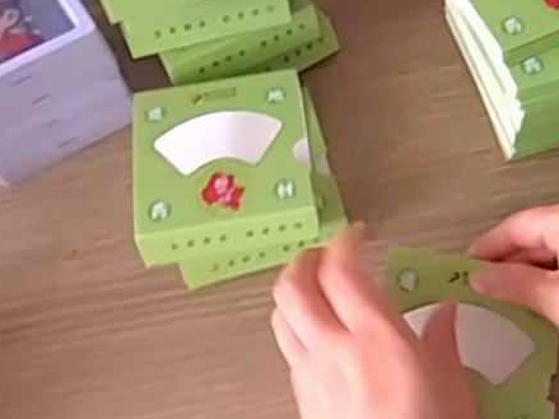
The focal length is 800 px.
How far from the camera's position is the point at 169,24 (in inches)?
17.43

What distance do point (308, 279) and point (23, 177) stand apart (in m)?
0.22

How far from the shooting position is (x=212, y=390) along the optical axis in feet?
1.36

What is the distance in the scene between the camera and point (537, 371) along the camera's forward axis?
0.37 meters

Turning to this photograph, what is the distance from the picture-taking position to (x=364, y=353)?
32.7 cm

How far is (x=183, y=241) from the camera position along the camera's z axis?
41.0 centimetres

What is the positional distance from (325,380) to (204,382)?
3.86 inches

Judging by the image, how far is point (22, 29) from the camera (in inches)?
17.68

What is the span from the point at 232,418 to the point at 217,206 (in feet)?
0.34

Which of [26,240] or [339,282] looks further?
[26,240]

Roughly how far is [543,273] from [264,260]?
148mm

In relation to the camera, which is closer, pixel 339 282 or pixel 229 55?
pixel 339 282

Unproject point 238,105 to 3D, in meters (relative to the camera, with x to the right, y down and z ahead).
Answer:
(-0.021, -0.056, 0.435)

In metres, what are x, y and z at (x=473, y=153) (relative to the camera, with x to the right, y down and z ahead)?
(0.112, -0.032, 0.453)

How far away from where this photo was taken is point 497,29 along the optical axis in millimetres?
388

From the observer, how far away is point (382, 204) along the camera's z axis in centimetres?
45.0

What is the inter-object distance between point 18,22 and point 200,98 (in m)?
0.11

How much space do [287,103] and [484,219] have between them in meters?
0.12

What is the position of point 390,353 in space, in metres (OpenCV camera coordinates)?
(0.045, 0.058, 0.321)

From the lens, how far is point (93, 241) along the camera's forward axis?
0.47 metres
